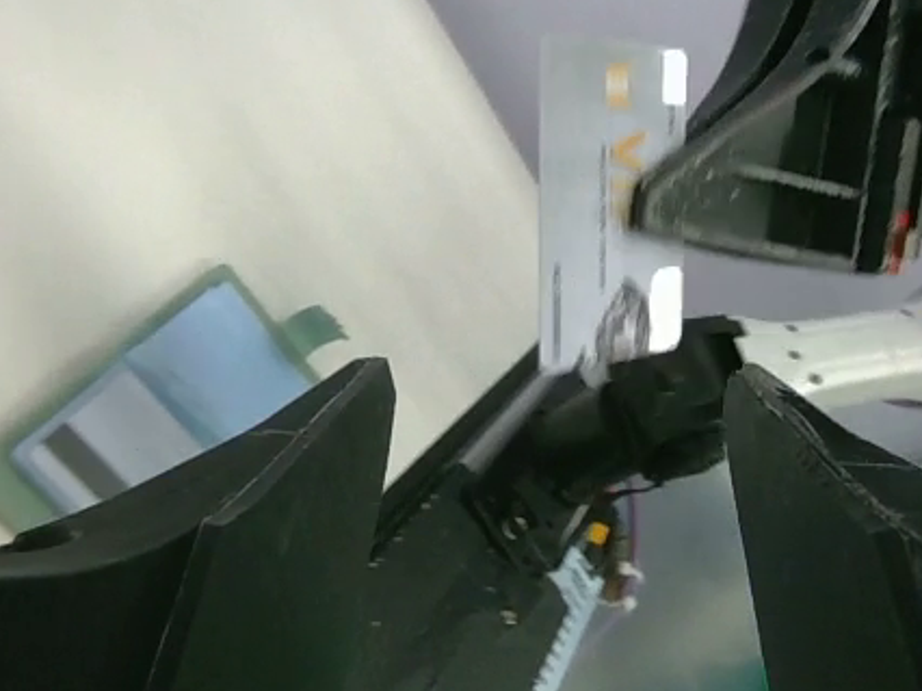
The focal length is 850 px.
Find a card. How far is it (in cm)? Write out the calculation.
Location: (611, 92)
Edge pixels: (608, 365), (614, 42)
Span in the image = sqrt((614 - 608)^2 + (365 - 42)^2) = 323 px
True span ≈ 8.7 cm
Depth = focal length * true span / span in the image = 850 * 8.7 / 323 = 22.9 cm
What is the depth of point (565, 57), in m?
0.221
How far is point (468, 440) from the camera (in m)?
0.512
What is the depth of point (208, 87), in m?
0.466
